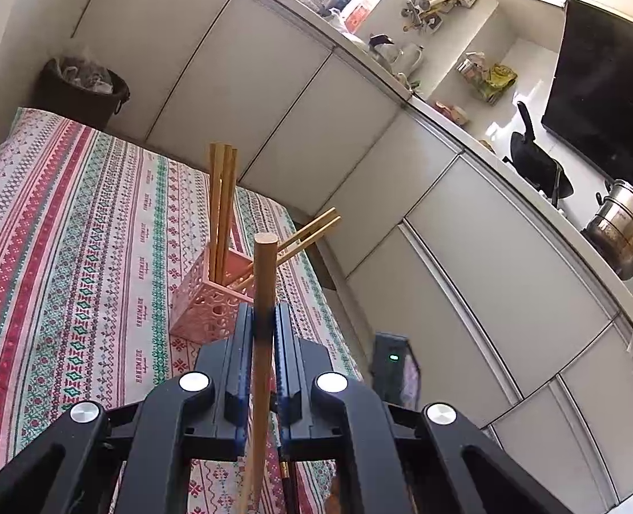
the striped tablecloth at pixel (x=67, y=266) distance to camera:
32 cm
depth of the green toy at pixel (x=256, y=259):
not visible
pink perforated holder position in the image:
(x=209, y=306)
dark bin pixel:
(x=79, y=94)
estimated depth of the round wooden utensil handle at pixel (x=265, y=272):
11 cm
